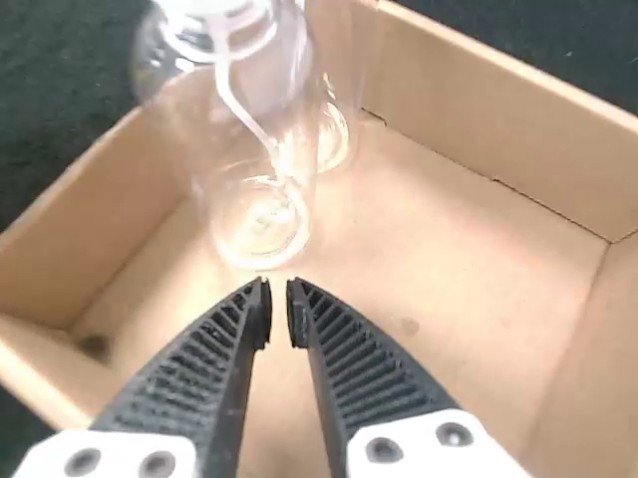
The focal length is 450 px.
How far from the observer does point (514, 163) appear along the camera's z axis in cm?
17.3

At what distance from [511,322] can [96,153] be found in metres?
0.151

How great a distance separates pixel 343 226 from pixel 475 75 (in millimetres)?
72

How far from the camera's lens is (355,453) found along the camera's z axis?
74mm

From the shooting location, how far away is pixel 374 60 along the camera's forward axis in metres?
0.175

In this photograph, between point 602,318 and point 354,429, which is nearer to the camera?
point 354,429

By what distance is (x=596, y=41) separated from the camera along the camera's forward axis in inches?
8.65

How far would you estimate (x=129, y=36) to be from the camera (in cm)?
21.5

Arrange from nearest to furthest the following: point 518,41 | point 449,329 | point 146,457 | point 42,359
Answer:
point 146,457
point 42,359
point 449,329
point 518,41

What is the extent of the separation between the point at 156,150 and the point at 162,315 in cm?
6.0

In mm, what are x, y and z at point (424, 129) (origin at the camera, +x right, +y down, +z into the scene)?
(47, -43, 189)

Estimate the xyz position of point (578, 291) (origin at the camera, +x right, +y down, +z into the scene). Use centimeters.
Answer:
(10.0, 2.2, 17.0)

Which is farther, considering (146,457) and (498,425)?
(498,425)

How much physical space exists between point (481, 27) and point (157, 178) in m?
0.171

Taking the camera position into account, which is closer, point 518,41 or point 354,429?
point 354,429

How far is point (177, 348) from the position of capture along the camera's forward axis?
3.93 inches

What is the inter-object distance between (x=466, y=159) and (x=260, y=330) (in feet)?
0.383

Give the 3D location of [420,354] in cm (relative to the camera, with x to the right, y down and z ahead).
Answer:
(3.8, 4.3, 16.0)

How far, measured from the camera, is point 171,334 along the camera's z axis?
0.536ft

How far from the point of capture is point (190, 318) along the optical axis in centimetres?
16.6

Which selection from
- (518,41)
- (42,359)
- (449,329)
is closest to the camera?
(42,359)

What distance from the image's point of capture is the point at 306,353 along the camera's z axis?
0.527 ft

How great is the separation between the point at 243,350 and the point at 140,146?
8.1cm
